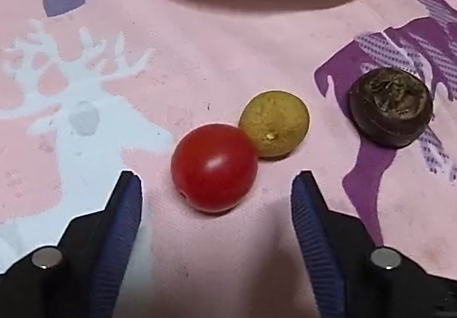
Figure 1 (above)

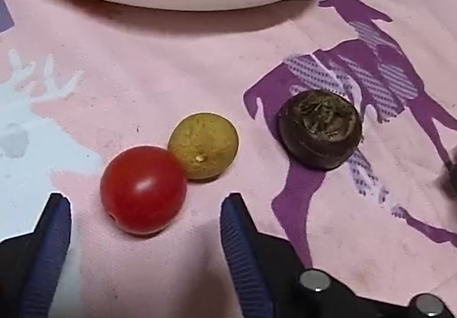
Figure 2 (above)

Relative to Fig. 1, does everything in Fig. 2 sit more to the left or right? left
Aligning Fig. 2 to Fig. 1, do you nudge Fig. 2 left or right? right
